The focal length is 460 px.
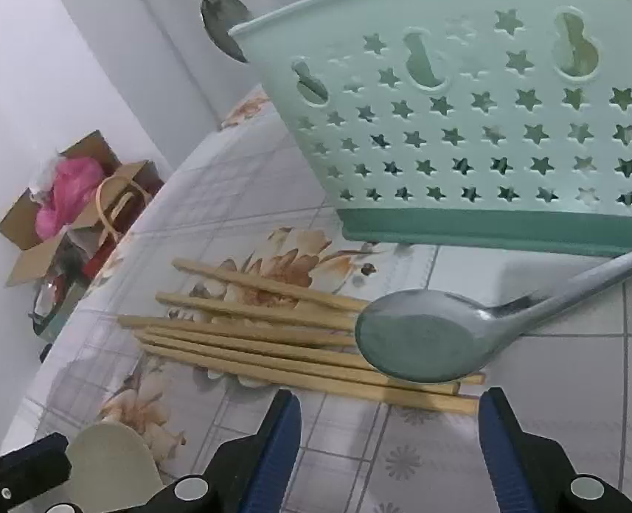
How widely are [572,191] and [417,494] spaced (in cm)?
14.2

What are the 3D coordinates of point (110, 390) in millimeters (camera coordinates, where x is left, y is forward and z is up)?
(151, 292, -91)

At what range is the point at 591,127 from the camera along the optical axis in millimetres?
144

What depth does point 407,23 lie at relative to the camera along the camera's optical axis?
0.502ft

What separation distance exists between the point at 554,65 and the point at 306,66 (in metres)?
0.107

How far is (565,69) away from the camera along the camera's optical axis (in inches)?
5.22

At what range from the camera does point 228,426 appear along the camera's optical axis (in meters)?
0.220

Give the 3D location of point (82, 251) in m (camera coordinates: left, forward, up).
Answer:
(0.668, 1.170, 0.025)

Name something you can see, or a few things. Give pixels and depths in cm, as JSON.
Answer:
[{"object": "metal spoon", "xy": [422, 340], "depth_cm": 17.1}, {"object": "chopsticks", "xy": [269, 334], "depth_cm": 25.0}, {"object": "green utensil holder", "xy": [474, 117], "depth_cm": 17.1}]

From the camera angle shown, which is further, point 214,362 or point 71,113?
point 71,113

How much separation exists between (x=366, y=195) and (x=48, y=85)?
134.8 centimetres

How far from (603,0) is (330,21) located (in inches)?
4.14

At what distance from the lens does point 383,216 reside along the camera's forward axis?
249 mm

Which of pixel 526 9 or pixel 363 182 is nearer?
pixel 526 9

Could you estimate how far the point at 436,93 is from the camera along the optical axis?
0.561 feet

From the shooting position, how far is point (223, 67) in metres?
1.283

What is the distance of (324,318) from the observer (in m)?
0.238

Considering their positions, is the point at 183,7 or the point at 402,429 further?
the point at 183,7
